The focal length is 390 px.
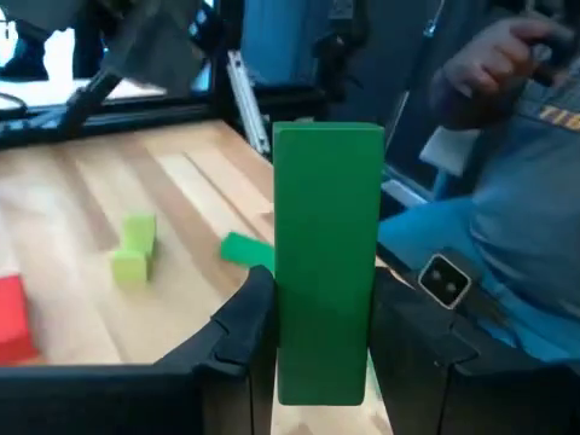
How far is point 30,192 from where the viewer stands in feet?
1.340

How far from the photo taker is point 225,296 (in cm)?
35.5

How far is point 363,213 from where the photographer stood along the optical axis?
0.293ft

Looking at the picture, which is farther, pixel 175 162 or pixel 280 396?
pixel 175 162

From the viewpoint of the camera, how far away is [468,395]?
54mm

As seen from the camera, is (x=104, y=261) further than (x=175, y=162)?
No

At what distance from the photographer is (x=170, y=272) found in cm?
36.3

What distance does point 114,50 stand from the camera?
0.683 feet

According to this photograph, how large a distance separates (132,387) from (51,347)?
1.016ft

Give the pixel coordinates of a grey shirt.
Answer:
[569,192]

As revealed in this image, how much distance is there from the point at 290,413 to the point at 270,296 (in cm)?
23.4

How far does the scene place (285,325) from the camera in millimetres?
97

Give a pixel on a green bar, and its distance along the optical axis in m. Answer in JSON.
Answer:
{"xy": [329, 242], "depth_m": 0.092}

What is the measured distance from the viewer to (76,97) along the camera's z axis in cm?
47.7

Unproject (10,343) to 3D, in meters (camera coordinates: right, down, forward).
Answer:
(-0.190, 0.086, 0.258)

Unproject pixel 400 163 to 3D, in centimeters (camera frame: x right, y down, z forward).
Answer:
(61.6, -30.0, 220.2)

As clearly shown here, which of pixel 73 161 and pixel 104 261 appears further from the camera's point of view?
pixel 73 161

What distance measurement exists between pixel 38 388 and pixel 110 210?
414 millimetres

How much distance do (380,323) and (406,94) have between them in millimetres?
2150
